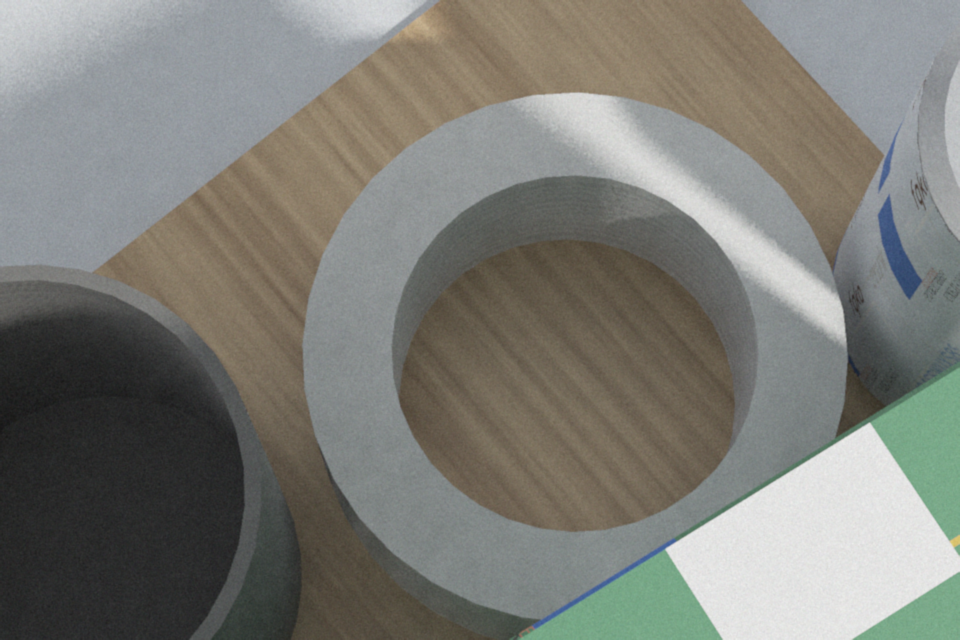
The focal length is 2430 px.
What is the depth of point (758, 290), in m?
0.505
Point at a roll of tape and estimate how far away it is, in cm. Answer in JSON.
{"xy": [548, 194], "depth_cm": 52.3}
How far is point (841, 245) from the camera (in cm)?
54.3
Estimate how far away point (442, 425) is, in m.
0.547
